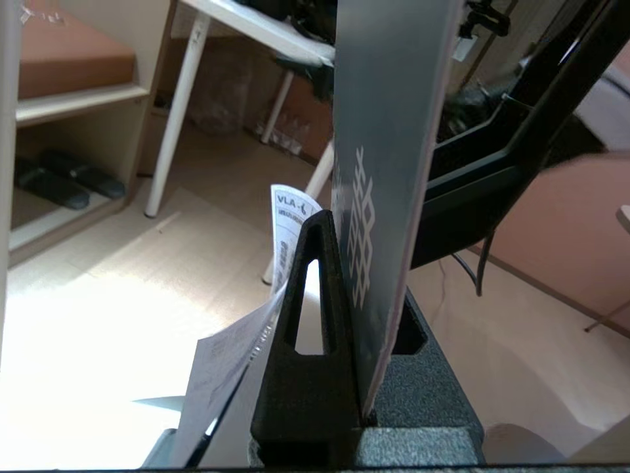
From where the camera is, is the spot at (x=88, y=73) the more distant one compared to the spot at (x=564, y=382)? Yes or no?
Answer: No.
Along the viewing direction, how far away is the spot at (x=73, y=380), in cm? Answer in a sentence.
Answer: In camera coordinates, the spot at (x=73, y=380) has a depth of 90.1 centimeters.
Give me the range from the camera to the spot at (x=64, y=188). Measure in cm. Answer in a sentence.
Answer: The spot at (x=64, y=188) has a depth from the camera of 121.8 centimeters.
Which is nearest the camera out of the spot at (x=602, y=438) and the spot at (x=608, y=349)? Answer in a sentence.
Answer: Between the spot at (x=602, y=438) and the spot at (x=608, y=349), the one more in the foreground is the spot at (x=602, y=438).
